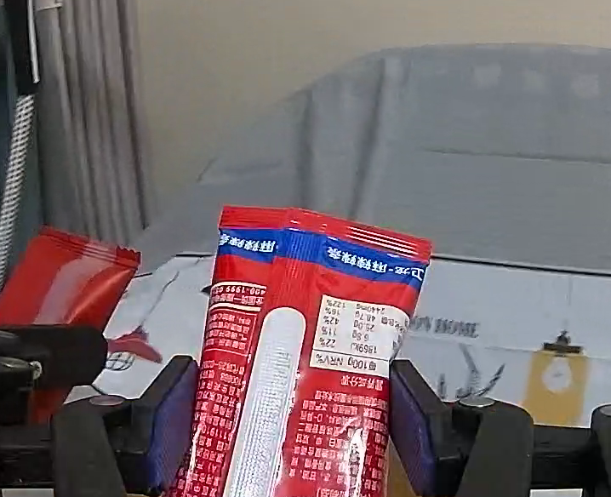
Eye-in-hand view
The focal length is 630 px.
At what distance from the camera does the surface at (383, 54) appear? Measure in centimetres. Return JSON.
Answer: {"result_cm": 79.7}
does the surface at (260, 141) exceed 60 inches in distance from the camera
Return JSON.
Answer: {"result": false}
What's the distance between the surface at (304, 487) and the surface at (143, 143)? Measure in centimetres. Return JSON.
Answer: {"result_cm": 113.2}
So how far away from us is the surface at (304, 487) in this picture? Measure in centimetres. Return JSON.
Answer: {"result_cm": 12.3}
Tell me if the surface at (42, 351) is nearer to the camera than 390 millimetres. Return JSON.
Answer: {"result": true}
